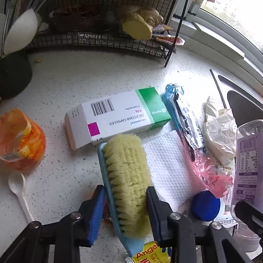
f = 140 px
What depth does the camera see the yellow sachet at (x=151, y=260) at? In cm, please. 13 cm
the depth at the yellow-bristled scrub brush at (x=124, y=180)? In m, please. 0.10 m
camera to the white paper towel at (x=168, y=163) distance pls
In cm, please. 17 cm
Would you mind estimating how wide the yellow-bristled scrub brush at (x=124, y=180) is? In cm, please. 3 cm
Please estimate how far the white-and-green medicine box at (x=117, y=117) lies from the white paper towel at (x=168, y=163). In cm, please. 9 cm
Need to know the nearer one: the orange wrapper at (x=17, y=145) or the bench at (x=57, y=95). The orange wrapper
